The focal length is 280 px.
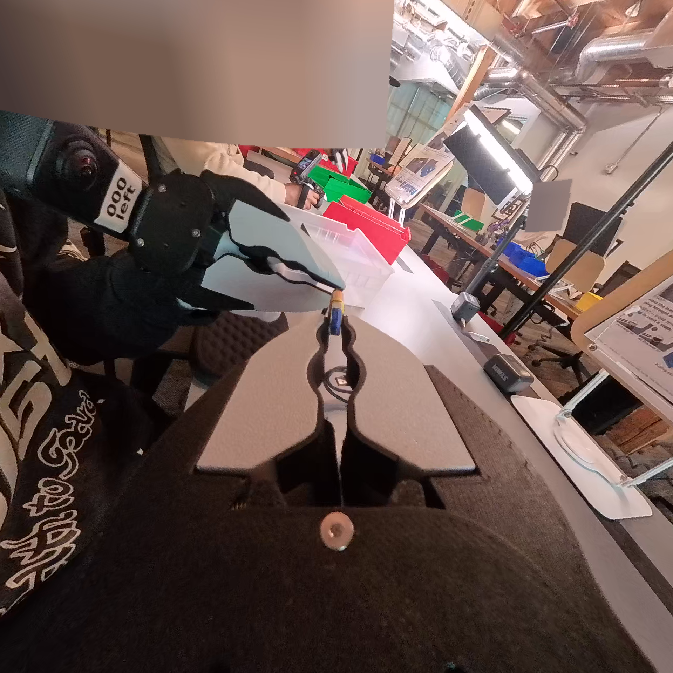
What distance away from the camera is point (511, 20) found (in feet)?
12.940

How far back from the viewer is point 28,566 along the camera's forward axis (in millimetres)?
174

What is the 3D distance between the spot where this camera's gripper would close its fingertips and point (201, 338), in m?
0.259

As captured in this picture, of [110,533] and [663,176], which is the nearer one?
[110,533]

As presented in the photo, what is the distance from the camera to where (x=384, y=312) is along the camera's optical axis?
65.0 cm

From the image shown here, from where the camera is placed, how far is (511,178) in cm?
74.9

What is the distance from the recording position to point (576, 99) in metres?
4.443

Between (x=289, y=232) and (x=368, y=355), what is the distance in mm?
120

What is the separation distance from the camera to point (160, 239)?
0.192 metres

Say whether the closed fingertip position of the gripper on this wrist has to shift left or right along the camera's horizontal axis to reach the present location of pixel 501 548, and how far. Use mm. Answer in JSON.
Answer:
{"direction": "right", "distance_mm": 28}

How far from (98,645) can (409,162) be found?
1555 mm

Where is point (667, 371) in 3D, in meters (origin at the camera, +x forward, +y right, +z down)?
(0.413, 0.484, 0.050)

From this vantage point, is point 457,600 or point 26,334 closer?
point 457,600

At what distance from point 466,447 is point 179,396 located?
871mm

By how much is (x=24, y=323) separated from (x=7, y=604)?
181 millimetres

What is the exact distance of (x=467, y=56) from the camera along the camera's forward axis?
451.6 cm

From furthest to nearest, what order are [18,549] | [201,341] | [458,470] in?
[201,341] > [18,549] > [458,470]

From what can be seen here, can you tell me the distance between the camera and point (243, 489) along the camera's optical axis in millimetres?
60

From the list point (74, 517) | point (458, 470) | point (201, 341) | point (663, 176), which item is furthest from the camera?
point (663, 176)

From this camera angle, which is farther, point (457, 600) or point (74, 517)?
point (74, 517)

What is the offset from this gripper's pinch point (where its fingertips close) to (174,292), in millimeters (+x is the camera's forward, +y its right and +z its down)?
(49, -111, -22)

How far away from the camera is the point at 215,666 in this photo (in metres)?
0.037

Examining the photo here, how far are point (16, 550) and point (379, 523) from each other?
10.29 inches

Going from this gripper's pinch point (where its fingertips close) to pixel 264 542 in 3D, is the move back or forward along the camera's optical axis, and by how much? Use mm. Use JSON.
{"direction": "back", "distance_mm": 96}

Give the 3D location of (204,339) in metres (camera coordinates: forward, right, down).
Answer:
(0.344, -0.161, 0.004)

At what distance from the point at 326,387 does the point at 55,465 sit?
268mm

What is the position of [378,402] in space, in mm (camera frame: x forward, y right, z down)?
(81, 12, 19)
